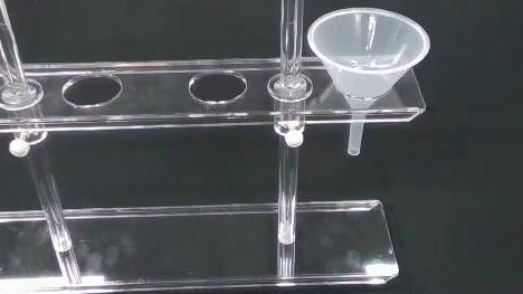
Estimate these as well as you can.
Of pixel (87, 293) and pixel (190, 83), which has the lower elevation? Pixel (87, 293)
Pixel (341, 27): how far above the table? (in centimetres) Approximately 22 centimetres
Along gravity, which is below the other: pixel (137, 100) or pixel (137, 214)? Pixel (137, 214)
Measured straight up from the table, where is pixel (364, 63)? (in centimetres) Approximately 19 centimetres
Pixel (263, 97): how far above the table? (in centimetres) Approximately 18 centimetres
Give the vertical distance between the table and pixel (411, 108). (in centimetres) Approximately 19 centimetres
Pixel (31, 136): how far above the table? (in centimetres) Approximately 16 centimetres
